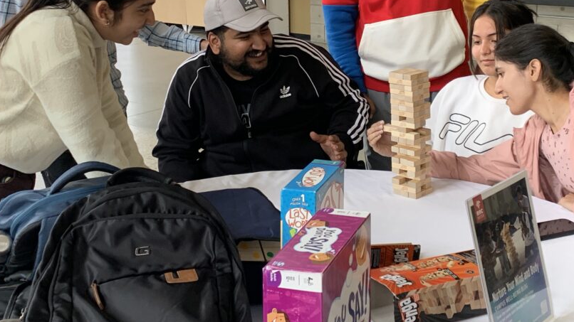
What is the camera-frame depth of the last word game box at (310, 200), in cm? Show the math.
Edges: (342, 163), (281, 247)
Physical span across the view ≈ 17.7 cm
Span in the image = √((342 − 281)² + (247 − 163)²) = 104 px
Focal length ≈ 730 px
Distance = focal length × physical span ÷ span in the image = 730 × 17.7 ÷ 104 = 124.2 cm
